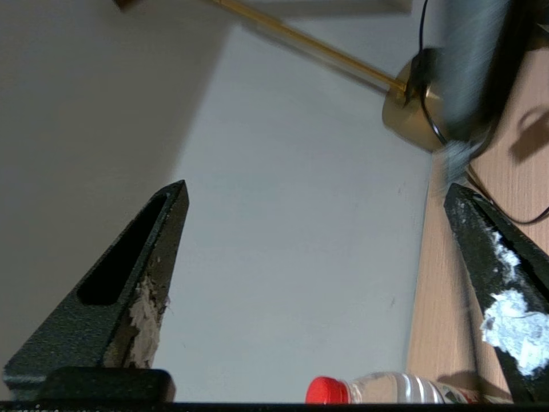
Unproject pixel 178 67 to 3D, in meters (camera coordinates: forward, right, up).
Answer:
(0.505, -0.128, 0.183)

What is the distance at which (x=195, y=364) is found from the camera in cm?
40.0

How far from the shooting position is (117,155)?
45.2 centimetres

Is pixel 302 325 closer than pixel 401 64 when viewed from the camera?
Yes

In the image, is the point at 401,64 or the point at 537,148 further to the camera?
the point at 401,64

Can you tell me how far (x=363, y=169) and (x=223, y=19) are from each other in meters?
0.295

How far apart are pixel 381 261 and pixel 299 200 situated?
13.7 cm

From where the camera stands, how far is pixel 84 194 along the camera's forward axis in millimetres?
432

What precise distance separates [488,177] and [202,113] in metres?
0.387

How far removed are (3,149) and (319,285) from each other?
15.51 inches

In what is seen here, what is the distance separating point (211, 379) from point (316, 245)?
0.196 meters

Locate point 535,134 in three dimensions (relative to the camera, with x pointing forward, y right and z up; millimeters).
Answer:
(440, 312, 86)

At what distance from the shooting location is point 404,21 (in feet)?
2.126

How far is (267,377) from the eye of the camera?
416 mm

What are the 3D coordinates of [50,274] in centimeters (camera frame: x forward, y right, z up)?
(39.9, -23.6, -7.2)

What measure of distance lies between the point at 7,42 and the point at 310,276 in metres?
0.462

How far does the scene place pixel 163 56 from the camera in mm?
505

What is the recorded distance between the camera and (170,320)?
40.6 cm

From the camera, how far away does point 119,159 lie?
0.451 m

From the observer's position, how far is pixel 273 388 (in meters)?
0.414
